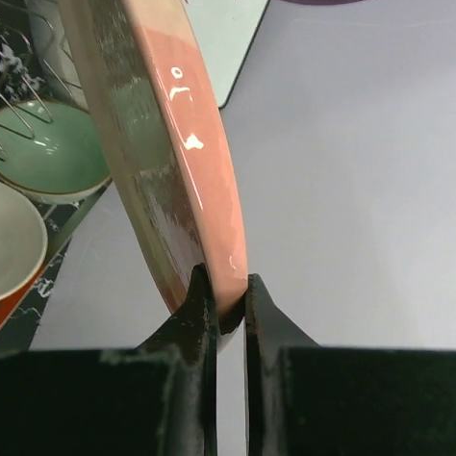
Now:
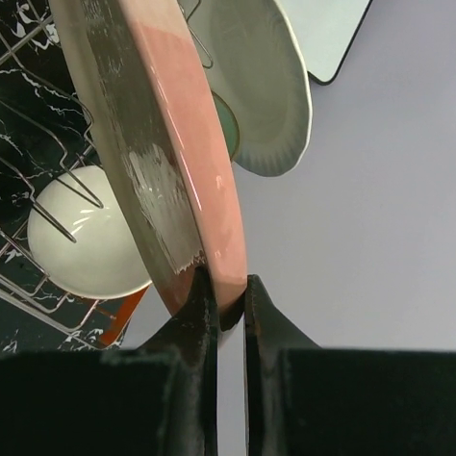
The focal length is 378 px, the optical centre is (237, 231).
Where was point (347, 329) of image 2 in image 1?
hidden
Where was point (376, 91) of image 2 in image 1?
[262, 116]
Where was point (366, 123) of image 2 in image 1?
[255, 143]
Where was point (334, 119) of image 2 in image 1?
[227, 140]
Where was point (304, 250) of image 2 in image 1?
hidden
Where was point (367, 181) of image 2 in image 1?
[260, 193]
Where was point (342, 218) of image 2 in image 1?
hidden
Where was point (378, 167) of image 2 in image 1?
[268, 181]
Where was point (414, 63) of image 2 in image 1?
[292, 92]
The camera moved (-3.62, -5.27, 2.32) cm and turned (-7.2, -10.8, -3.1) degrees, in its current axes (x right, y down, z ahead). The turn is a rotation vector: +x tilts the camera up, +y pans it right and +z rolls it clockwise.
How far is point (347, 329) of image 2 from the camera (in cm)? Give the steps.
Same point in image 1: hidden, so can't triangulate
Depth by eye ≈ 51.2 cm
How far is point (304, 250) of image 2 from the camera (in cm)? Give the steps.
Same point in image 1: hidden, so can't triangulate
Depth by eye ≈ 54.1 cm
